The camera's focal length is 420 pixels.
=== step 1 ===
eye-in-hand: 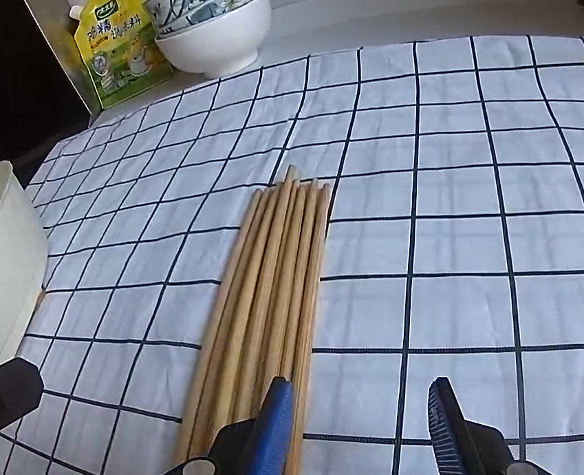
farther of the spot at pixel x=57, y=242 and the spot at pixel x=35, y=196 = The spot at pixel x=35, y=196.
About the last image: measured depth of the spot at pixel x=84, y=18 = 19.6 inches.
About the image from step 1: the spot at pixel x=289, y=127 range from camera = 12.6 inches.
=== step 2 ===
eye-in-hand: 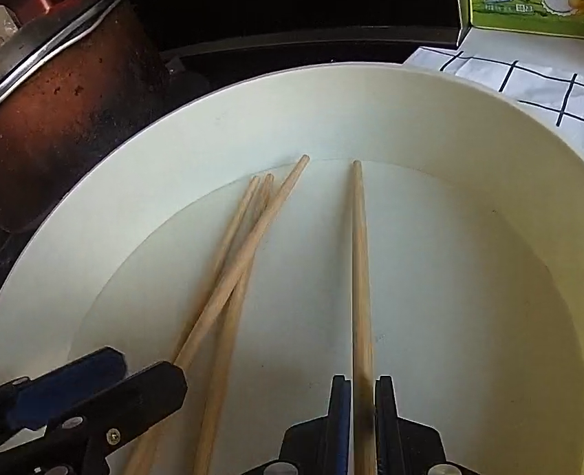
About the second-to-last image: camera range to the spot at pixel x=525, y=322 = 6.1 inches.
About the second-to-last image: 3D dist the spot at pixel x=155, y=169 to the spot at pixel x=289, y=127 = 4.9 inches.
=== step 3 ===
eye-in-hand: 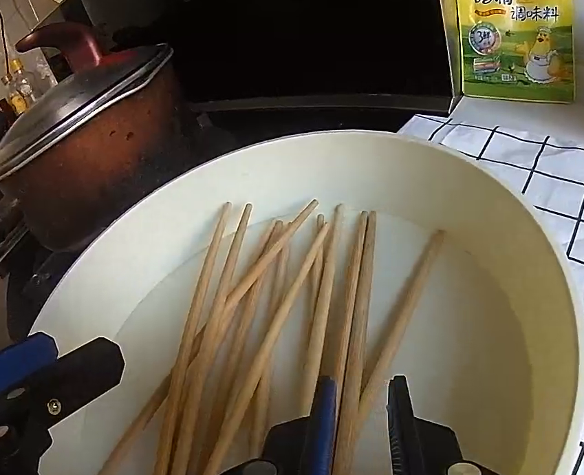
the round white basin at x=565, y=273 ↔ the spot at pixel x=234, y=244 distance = 7.4 inches.
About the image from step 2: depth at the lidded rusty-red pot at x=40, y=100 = 8.0 inches.
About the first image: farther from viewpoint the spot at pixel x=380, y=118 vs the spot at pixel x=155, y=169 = The spot at pixel x=155, y=169.
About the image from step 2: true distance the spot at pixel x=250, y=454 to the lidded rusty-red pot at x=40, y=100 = 8.5 inches.
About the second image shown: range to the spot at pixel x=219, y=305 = 7.7 inches.
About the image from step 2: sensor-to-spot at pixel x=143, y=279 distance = 9.3 inches.
